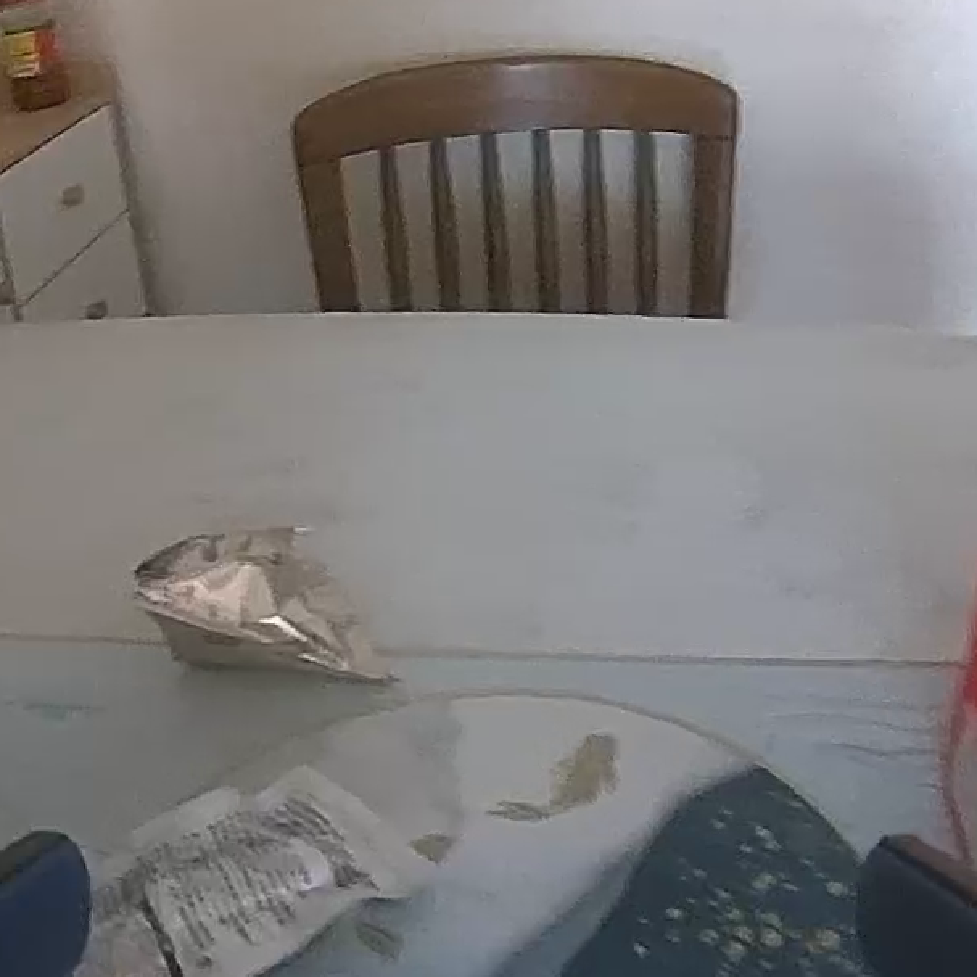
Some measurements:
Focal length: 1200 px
The distance between the lens and the silver foil wrapper at <259, 602> is 40.9 centimeters.
For the silver foil wrapper at <259, 602>, the width is 5.1 centimeters.
